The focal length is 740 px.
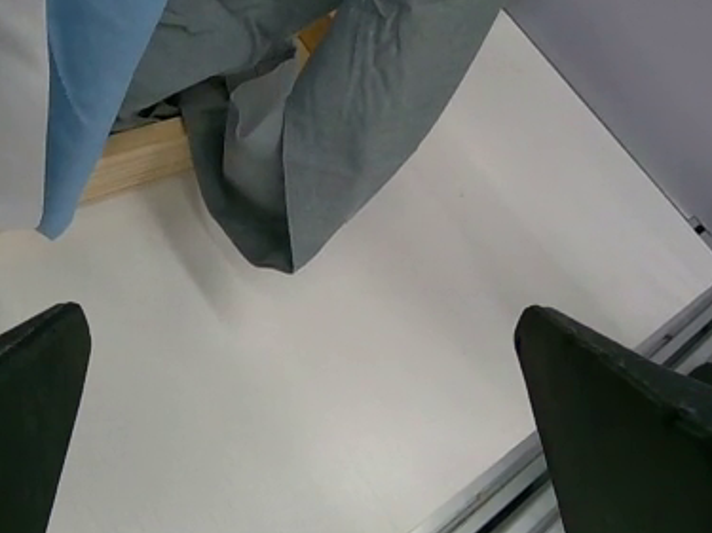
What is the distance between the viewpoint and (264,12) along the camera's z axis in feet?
1.267

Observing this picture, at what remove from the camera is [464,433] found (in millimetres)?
524

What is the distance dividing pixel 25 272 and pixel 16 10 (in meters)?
0.275

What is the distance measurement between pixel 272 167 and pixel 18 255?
0.172m

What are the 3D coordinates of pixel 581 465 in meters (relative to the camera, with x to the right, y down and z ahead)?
(0.036, 0.032, 0.122)

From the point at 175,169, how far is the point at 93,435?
19.5 centimetres

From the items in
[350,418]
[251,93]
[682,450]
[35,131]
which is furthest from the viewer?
[350,418]

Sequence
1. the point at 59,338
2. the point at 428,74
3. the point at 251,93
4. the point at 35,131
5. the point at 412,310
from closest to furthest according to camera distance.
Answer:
the point at 59,338, the point at 35,131, the point at 428,74, the point at 251,93, the point at 412,310

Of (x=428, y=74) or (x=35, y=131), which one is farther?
(x=428, y=74)

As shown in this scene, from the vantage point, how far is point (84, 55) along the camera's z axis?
24.0cm

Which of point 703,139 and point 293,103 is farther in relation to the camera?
point 703,139

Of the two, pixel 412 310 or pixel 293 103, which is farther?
pixel 412 310

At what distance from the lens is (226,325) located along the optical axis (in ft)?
1.597

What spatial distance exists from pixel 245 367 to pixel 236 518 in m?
0.094

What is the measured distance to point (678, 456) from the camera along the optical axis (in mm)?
91

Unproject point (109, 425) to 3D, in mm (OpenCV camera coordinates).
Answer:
(-143, 92, 423)

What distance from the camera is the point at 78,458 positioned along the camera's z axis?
0.408m

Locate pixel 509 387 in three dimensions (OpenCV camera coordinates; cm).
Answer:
(11.4, 9.0, 56.1)

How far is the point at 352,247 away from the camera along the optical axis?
564 mm

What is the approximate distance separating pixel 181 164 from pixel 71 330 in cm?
39.5

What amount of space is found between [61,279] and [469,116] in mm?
411

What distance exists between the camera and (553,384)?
0.444 feet

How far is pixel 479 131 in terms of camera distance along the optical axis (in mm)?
697
